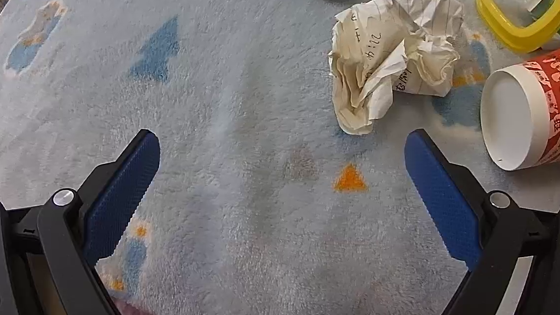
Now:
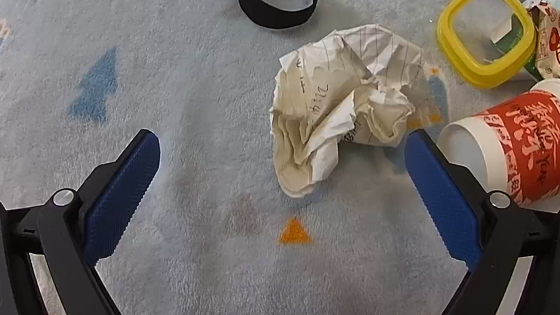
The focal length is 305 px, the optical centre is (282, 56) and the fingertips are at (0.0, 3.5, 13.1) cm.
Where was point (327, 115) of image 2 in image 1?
[380, 63]
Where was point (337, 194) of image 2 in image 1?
[390, 143]
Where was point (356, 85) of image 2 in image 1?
[406, 35]
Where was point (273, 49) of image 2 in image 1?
[326, 14]
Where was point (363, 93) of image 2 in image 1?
[412, 44]
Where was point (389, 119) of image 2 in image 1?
[437, 65]
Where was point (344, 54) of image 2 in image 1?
[393, 10]
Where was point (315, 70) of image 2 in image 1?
[368, 20]
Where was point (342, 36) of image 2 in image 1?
out of view
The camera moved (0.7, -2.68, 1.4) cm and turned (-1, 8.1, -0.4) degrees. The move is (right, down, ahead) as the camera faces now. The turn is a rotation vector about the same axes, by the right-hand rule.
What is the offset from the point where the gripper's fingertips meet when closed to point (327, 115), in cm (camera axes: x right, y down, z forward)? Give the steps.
In image 1: (380, 63)
Lens distortion: small
Without the rotation = (380, 63) rotated by (1, -8.1, 0.4) degrees = (334, 58)
Parallax in y = 58 − 115 = -57 px
Pixels from centre = 58 − 56 = 2 px
Depth = (focal length × move down − pixels from centre × move ahead) / parallax = (305 × (-2.68) − 2 × 1.4) / (-57) = (-817.4 − 2.8) / (-57) = -820.2 / (-57) = 14.4 cm
Right of the camera = (x − centre x) × depth / focal length = (327 − 282) × 14.4 / 305 = 2.1 cm
Down from the camera = (y − centre y) × depth / focal length = (115 − 56) × 14.4 / 305 = 2.8 cm
Offset = (right, down, depth) − fingertips = (2.1, 2.8, 14.4) − (0.0, 3.5, 13.1) = (2.1, -0.7, 1.3) cm
If I closed now, would that point be between the fingertips? maybe
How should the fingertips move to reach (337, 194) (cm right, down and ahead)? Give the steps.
In image 1: (390, 143)
Lens distortion: too large to triangulate
Estimated depth ≈ 14.2 cm
Right of the camera ≈ 2.8 cm
Down from the camera ≈ 7.0 cm
Offset = (right, down, depth) − fingertips = (2.8, 7.0, 14.2) − (0.0, 3.5, 13.1) = (2.8, 3.5, 1.1) cm
If I closed now, would that point be between the fingertips? no
